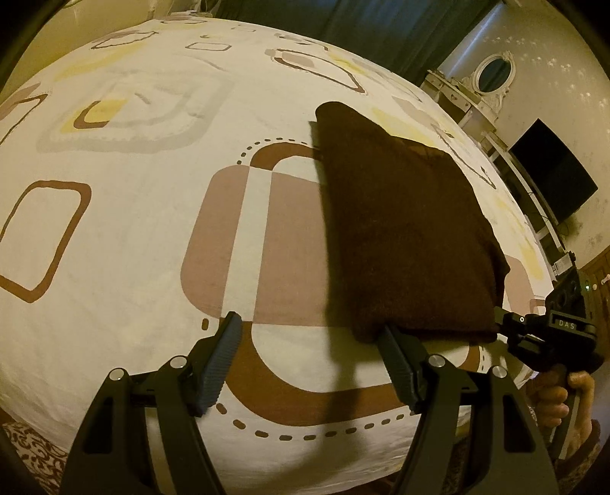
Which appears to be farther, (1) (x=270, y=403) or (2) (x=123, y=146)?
(2) (x=123, y=146)

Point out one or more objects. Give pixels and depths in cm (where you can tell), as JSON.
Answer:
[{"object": "bedsheet", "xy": [133, 266], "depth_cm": 10.1}, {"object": "dark screen", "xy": [552, 171]}, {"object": "brown garment", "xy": [403, 236], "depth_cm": 14.4}, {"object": "oval mirror", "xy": [495, 72]}]

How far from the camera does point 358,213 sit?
0.492 feet

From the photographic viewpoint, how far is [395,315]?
0.11m

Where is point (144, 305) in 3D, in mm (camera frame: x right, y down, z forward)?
(-82, 25, 94)

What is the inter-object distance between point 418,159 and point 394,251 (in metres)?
0.16

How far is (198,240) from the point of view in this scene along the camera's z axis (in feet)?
0.41

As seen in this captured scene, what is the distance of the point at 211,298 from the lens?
0.11 metres

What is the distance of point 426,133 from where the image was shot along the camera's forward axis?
44.3 centimetres

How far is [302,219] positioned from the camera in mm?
160

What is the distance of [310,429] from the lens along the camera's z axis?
0.304 feet

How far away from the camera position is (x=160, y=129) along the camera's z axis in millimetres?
159

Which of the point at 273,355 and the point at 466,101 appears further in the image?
the point at 466,101

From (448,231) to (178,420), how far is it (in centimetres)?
20.9

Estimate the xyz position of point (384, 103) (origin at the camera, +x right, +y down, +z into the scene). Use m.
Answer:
(0.185, -0.362, 0.452)

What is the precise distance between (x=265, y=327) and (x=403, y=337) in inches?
2.65

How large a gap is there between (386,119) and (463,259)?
1.118ft

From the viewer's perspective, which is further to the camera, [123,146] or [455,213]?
[455,213]
